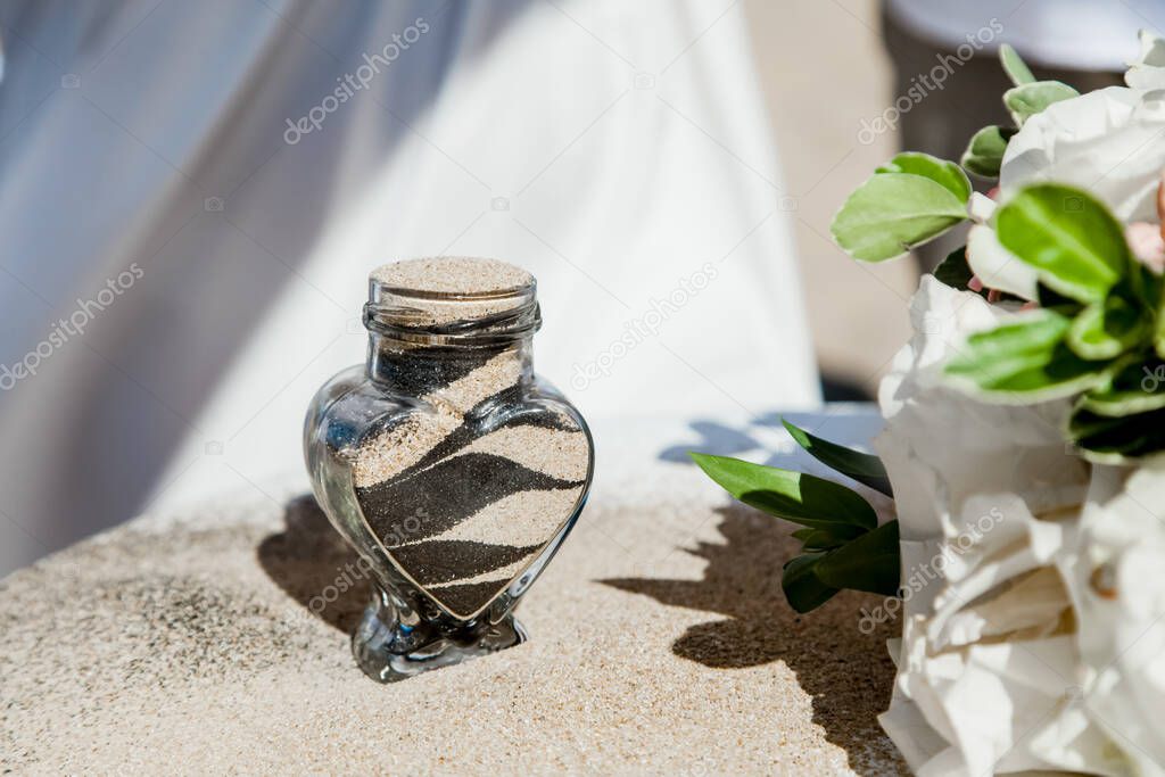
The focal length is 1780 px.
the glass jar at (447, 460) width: 7.1cm
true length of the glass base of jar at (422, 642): 4.7cm
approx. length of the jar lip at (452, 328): 4.4cm
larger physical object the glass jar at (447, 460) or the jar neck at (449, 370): the glass jar
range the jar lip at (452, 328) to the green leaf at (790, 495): 9.3cm
